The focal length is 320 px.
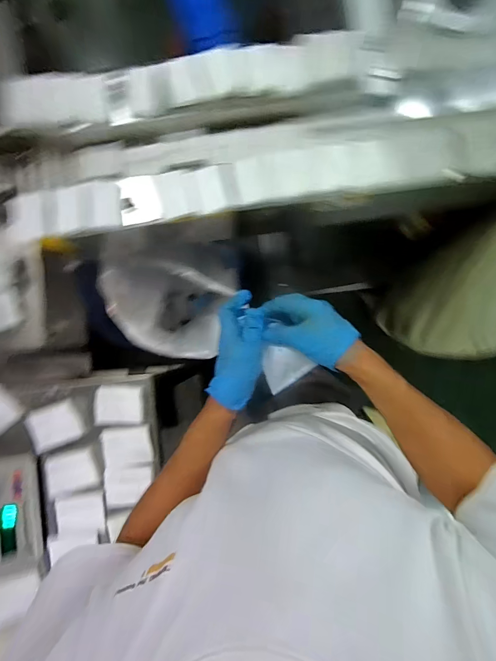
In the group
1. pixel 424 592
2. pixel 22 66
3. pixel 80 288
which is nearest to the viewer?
pixel 424 592

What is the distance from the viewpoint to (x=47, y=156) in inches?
27.21

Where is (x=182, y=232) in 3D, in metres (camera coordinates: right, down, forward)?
(-0.181, -0.271, 0.885)

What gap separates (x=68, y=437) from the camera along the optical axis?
0.602 metres

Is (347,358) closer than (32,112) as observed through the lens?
Yes

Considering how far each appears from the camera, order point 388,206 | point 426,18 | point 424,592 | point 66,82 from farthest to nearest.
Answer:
1. point 388,206
2. point 66,82
3. point 426,18
4. point 424,592

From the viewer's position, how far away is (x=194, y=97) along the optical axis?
624 millimetres

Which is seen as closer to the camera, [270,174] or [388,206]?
[270,174]

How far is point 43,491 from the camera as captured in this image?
0.601 meters

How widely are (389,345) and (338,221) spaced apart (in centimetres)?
59.2

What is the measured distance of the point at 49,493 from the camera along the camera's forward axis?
23.09 inches

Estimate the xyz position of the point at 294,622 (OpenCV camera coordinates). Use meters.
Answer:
(0.027, 0.172, 0.189)

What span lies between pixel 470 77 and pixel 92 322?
4.203 feet

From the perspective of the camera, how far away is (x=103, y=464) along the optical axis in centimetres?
59.8

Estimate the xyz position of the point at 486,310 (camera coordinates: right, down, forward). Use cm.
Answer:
(82.4, -6.8, 111.0)

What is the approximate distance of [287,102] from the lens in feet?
2.067

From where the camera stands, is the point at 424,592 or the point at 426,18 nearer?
the point at 424,592

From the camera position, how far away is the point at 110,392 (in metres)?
0.602

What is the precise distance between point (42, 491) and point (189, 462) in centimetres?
37.6

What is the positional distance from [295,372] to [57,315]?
1.016 meters

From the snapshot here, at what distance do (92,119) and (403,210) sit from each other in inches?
44.61

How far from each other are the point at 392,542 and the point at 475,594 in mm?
52

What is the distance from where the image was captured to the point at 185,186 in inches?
23.92
